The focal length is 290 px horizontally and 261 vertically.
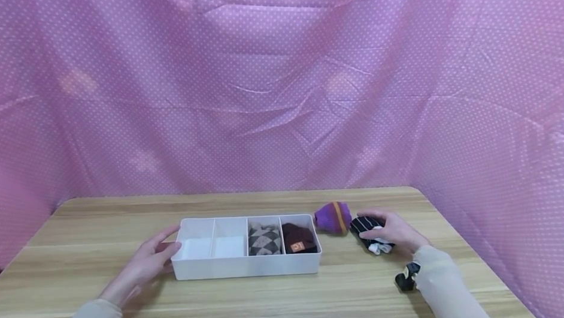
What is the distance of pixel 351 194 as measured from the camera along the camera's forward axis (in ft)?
2.77

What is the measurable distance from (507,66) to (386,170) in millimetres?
384

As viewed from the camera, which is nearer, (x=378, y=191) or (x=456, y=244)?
(x=456, y=244)

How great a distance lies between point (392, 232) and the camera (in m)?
0.61

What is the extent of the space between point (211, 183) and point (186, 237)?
0.20 metres

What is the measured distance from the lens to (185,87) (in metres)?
0.66

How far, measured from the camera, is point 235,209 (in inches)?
29.37

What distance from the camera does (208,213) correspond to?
2.381 ft

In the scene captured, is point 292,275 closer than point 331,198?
Yes

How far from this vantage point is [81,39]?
0.56m

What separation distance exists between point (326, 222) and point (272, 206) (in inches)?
6.01

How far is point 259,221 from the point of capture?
66.2 centimetres

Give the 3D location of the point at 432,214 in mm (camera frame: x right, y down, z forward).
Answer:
(390, 159, 774)

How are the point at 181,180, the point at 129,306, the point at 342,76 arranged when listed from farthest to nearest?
the point at 181,180
the point at 342,76
the point at 129,306

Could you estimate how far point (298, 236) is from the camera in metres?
0.61

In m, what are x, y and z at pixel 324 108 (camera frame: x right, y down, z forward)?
(0.108, -0.141, 0.726)

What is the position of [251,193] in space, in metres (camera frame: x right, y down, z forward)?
(-0.088, 0.111, 0.836)

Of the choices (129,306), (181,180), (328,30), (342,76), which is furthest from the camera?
(181,180)

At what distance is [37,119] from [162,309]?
21.11 inches

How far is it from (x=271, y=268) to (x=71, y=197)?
23.79 inches

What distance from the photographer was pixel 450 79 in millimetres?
713

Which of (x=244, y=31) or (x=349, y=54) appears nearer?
(x=244, y=31)

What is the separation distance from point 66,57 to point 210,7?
0.33 metres
